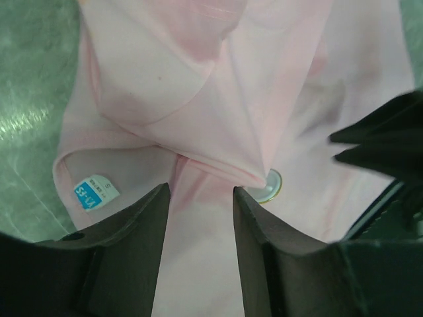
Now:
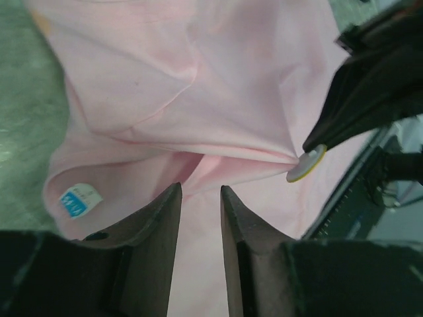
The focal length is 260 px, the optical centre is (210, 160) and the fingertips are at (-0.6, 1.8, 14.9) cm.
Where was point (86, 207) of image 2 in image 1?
[101, 200]
